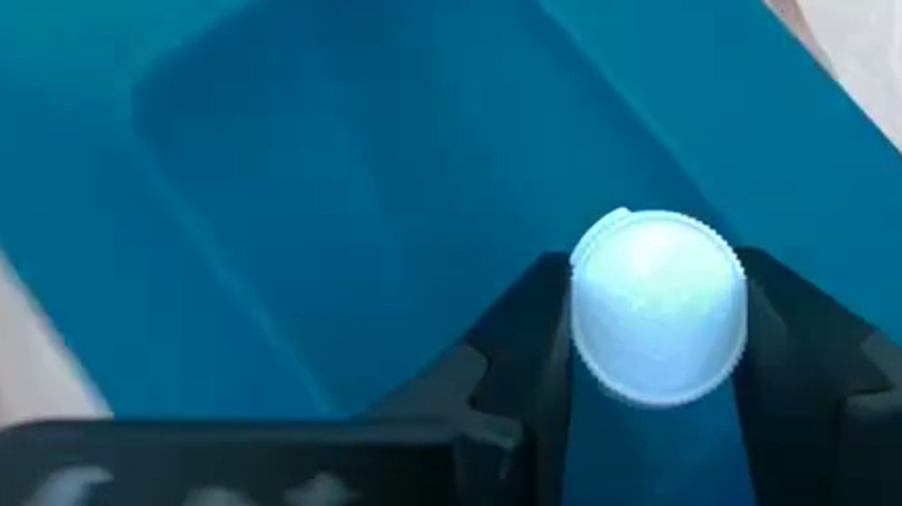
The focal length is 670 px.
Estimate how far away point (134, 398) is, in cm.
15.5
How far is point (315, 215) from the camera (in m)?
0.175
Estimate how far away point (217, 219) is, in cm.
17.1
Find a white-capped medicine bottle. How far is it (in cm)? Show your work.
Position in the image: (657, 307)
Edge pixels: (658, 211), (658, 407)
Size in the image = 407 − 211 = 196 px
Real size ≈ 2.6 cm
Depth = focal length × real size ÷ size in the image = 670 × 2.6 ÷ 196 = 8.9 cm
